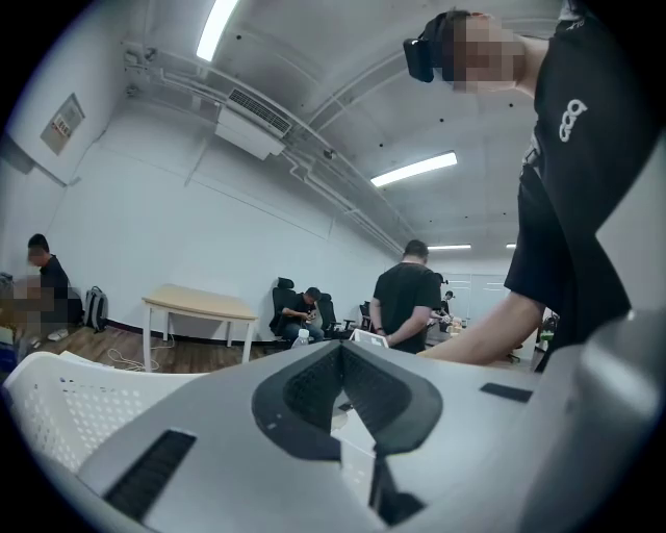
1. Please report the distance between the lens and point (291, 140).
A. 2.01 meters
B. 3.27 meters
A
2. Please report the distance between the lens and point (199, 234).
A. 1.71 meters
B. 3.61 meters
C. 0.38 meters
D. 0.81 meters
A
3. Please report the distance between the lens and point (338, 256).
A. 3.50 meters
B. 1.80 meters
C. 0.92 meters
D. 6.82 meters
A
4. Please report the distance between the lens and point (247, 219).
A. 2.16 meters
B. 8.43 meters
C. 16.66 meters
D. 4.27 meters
A
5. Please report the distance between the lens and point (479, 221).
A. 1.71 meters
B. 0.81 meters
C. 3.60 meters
C
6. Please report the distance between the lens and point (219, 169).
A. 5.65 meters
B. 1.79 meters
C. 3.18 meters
B
